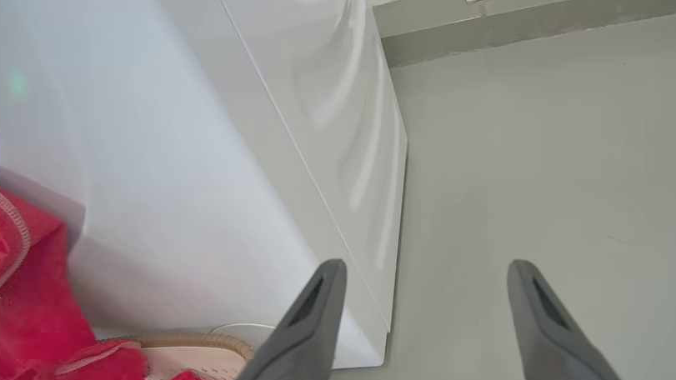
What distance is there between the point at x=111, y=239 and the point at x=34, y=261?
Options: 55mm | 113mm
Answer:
55mm
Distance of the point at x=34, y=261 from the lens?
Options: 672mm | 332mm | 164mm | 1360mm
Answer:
332mm
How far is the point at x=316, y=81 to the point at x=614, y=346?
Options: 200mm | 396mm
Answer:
396mm
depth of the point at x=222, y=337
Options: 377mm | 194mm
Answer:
377mm
